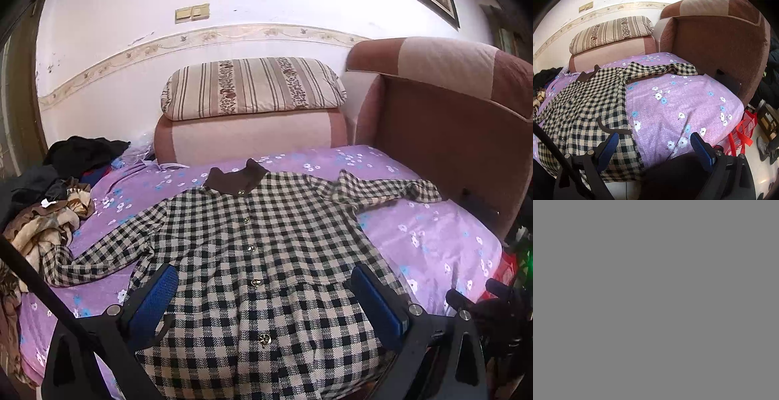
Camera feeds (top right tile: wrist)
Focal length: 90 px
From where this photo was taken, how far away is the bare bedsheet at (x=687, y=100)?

26.9 cm

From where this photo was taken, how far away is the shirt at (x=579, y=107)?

25.5 cm

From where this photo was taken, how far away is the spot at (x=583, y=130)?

19.6 cm

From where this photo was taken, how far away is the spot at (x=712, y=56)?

37.6 cm

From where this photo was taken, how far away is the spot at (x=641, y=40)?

62.9 cm

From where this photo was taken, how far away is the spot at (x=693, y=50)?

50.1 cm

